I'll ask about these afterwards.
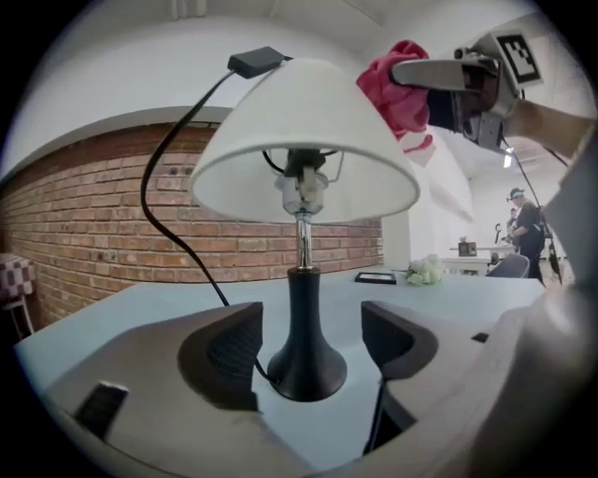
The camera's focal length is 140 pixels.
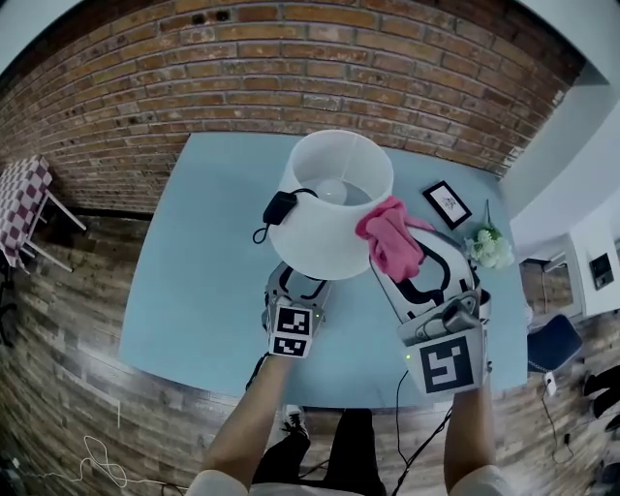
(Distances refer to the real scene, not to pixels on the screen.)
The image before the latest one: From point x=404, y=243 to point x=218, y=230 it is 93.6 cm.
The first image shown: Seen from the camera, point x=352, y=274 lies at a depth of 60.5 cm.
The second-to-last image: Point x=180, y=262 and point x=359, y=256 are 84.3 cm apart.
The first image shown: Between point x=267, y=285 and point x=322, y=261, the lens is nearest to point x=267, y=285.
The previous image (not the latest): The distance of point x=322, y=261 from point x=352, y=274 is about 15.2 cm.
